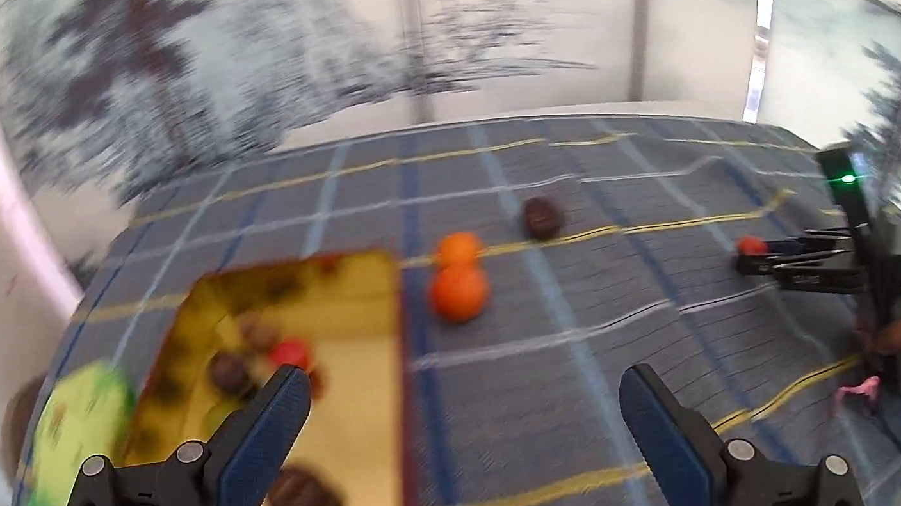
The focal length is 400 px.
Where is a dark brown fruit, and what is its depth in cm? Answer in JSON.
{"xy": [540, 219], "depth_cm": 34.4}
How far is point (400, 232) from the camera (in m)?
0.38
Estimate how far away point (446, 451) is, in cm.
20.7
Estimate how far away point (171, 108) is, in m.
0.54
